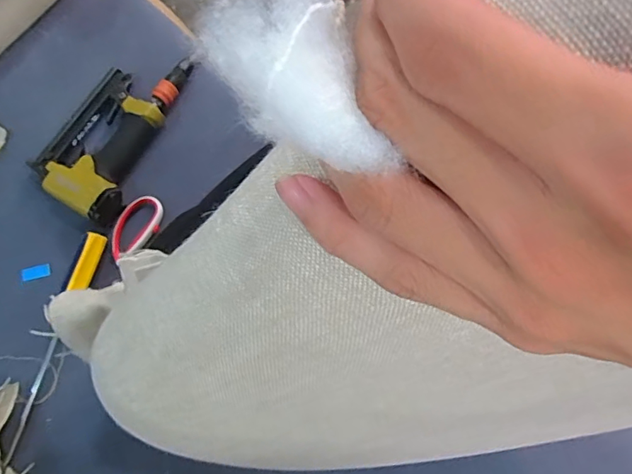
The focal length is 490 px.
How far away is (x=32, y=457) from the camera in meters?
0.553

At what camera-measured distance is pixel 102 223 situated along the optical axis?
2.056 feet

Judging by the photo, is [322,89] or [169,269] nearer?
[322,89]

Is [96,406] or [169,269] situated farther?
[96,406]

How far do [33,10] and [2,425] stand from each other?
0.584 meters

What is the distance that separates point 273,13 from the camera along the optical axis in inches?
4.18

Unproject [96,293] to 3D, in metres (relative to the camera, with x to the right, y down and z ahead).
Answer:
(-0.186, 0.048, 0.413)

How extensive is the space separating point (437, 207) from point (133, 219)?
0.592m

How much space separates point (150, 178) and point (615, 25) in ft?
2.021

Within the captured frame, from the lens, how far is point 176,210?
2.099 ft

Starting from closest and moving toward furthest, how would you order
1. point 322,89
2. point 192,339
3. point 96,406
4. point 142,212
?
1. point 322,89
2. point 192,339
3. point 96,406
4. point 142,212

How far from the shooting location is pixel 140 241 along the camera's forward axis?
613mm

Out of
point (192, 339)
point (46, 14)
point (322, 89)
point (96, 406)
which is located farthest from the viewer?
point (46, 14)

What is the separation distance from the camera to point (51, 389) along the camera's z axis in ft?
1.899

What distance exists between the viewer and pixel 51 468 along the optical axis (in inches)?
21.66

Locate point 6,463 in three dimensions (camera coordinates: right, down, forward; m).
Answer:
(-0.346, 0.253, 0.544)

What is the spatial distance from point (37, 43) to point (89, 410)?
516 millimetres

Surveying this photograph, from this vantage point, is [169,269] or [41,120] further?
[41,120]

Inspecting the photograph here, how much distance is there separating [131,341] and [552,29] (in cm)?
20.3

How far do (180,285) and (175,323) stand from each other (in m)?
0.016

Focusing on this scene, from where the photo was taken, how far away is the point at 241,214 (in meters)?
0.165

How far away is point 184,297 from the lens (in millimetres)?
190

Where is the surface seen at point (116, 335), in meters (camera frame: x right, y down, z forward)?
(-0.098, 0.049, 0.240)
